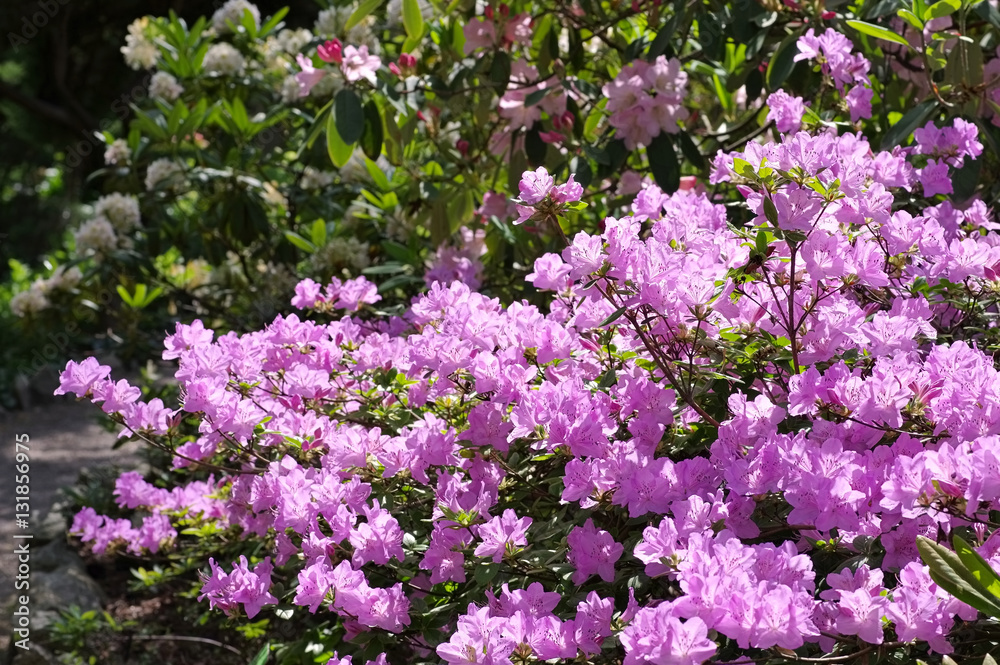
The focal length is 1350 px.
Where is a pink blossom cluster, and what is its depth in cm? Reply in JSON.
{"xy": [647, 100], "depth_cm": 246.7}
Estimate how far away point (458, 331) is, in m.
2.009
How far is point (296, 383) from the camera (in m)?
2.090
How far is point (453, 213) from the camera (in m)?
2.656
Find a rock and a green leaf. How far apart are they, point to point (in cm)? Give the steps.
Rock: at (62, 594), depth ≈ 313.7 cm
Green leaf: at (878, 32), depth ≈ 217.3 cm
Gap in the image plane ≈ 195.4 cm
Depth gap = 313.7 − 217.3 = 96.4 cm
Total distance = √(gap in the image plane² + depth gap²) = √(195.4² + 96.4²) = 217.9 cm
